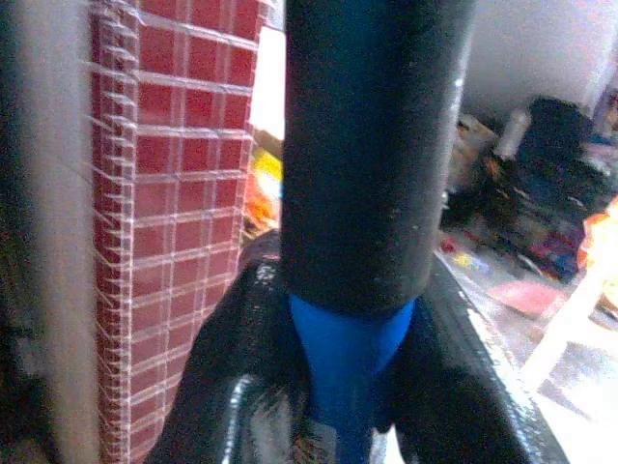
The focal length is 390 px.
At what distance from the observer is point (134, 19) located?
34.3cm

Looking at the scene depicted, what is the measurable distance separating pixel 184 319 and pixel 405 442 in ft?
1.619

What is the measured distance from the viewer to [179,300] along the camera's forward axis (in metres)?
0.497

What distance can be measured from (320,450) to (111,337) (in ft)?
1.530

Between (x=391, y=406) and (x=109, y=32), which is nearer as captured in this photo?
(x=391, y=406)

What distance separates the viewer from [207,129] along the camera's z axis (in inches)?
17.12

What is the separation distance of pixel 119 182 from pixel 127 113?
6.8 cm

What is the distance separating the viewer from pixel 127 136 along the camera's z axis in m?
0.374

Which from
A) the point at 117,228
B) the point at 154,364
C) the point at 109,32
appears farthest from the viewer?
the point at 154,364

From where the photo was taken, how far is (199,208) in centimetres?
46.7

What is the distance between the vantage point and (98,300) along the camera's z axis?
0.465 m

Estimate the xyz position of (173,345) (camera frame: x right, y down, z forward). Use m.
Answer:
(-0.184, 0.160, 0.520)

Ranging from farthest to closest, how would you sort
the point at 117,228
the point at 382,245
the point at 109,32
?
the point at 117,228, the point at 109,32, the point at 382,245

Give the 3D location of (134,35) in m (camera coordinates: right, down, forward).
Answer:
(-0.157, -0.170, 0.347)

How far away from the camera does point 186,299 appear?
505 millimetres

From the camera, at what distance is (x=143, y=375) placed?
0.504 m

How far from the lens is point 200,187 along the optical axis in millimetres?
457

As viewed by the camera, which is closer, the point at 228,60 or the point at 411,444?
the point at 411,444

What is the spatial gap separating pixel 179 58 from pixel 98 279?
0.875ft

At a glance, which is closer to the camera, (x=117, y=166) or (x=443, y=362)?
(x=443, y=362)

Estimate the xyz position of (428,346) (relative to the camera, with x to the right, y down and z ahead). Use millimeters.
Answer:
(18, 19, 61)

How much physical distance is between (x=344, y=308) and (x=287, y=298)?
0.036 feet

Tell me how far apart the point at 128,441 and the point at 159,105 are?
453 mm
